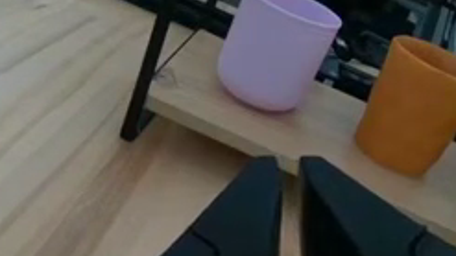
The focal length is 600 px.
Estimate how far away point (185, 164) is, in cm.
48.0
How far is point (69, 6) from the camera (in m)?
0.69
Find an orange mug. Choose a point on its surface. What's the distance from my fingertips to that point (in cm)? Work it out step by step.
Where the fingertips would meet: at (297, 190), depth ≈ 11.0 cm
Orange mug: at (429, 91), depth ≈ 48.2 cm
Ahead = object depth - fingertip depth = 48.2 - 11.0 = 37.2 cm
Right of the fingertips ≈ 14.1 cm
Down from the fingertips ≈ -1.5 cm
Distance = √(ahead² + right² + down²) = √(37.2² + 14.1² + (-1.5)²) = 39.8 cm
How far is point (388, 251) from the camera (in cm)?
6.9
